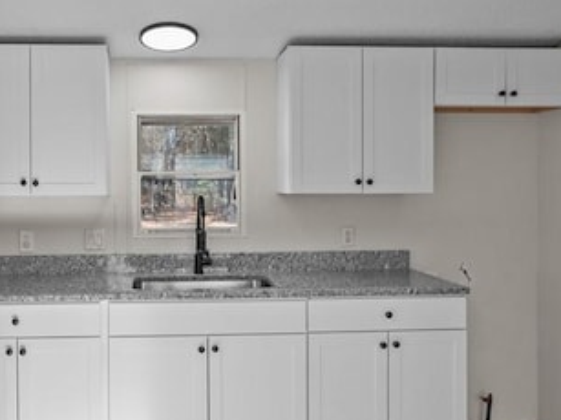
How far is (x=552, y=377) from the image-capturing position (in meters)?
3.81

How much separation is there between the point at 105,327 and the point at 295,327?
0.88 metres

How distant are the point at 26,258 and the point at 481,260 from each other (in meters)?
2.61

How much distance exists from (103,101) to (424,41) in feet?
5.69

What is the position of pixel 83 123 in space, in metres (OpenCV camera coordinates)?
(-1.00, -0.44, 3.05)

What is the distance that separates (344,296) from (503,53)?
5.14 ft

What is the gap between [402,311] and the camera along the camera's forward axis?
306 centimetres

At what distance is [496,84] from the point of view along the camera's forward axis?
351 cm

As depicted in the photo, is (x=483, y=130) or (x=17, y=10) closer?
(x=17, y=10)

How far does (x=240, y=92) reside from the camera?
360cm

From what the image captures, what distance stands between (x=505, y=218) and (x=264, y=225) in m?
1.39

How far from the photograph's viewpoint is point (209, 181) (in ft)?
11.8

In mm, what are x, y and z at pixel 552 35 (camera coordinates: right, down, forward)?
(1384, -910, 3562)

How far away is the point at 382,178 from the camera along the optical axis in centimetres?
340

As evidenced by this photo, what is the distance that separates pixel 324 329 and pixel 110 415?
106 cm

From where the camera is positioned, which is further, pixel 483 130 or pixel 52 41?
pixel 483 130

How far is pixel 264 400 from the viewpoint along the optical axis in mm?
2921

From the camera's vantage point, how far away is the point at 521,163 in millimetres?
3913

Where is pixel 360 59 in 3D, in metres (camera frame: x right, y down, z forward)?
(0.40, -0.78, 3.35)

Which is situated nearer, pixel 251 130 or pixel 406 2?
pixel 406 2

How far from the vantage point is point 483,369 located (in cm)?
388
